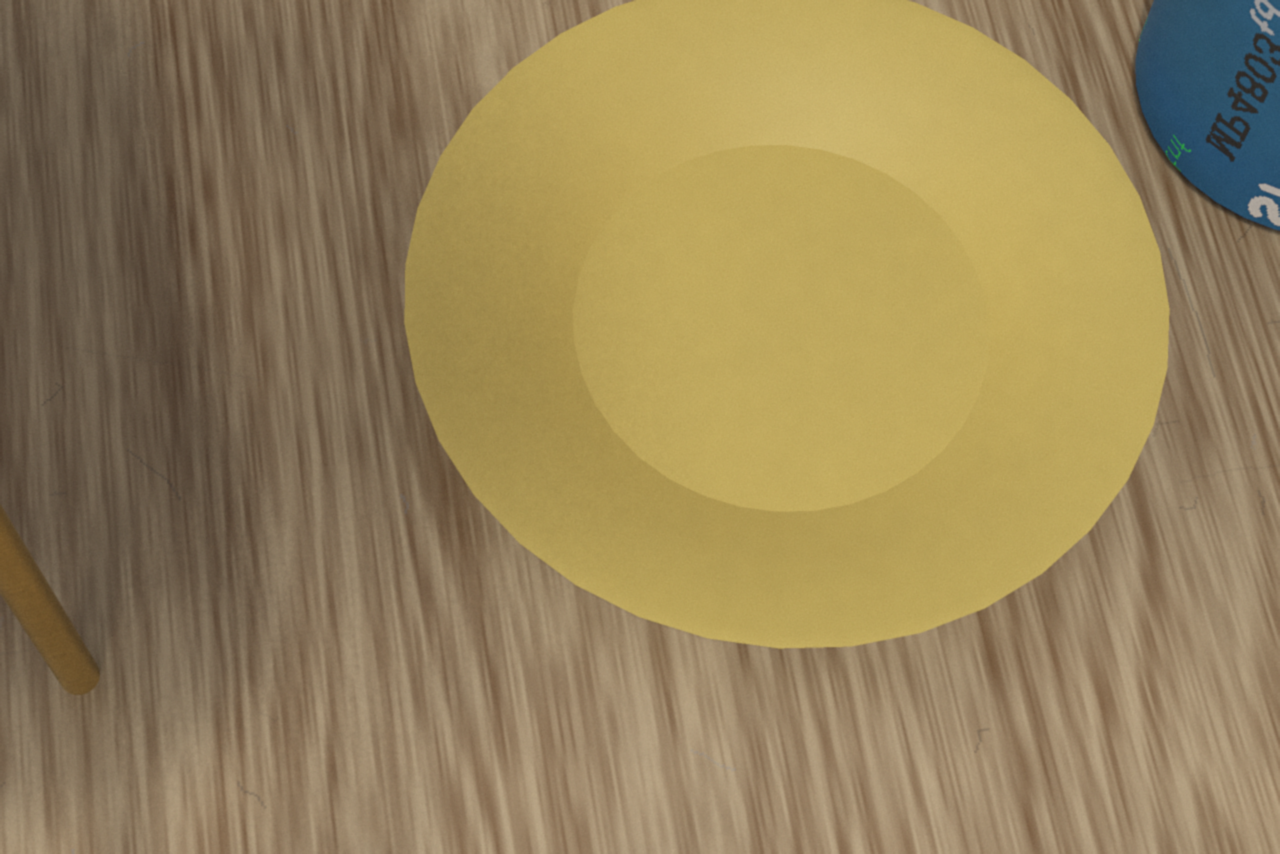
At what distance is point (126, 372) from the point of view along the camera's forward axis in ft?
1.45

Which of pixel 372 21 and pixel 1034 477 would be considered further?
pixel 372 21

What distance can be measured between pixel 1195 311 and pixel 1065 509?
67 millimetres

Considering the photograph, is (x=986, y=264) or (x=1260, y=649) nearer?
(x=1260, y=649)

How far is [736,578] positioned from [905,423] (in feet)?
0.17

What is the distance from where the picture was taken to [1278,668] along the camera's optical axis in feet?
1.38

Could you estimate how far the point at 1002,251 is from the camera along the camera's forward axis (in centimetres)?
45.2

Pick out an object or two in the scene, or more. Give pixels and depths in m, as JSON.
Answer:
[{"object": "plate", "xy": [786, 316], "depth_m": 0.448}]

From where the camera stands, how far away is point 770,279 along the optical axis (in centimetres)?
45.1

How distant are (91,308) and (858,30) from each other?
17.5 cm

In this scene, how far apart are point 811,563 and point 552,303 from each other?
0.08 m

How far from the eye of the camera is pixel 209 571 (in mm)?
424

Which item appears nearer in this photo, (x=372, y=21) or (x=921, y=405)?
(x=921, y=405)

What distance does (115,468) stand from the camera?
43.3cm

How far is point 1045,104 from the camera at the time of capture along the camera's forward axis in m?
0.46

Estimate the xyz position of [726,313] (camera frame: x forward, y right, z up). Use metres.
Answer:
(0.448, 0.018, 0.024)

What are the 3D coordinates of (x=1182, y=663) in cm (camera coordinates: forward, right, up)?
(42.1, 10.7, -4.7)

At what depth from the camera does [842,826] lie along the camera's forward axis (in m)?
0.41
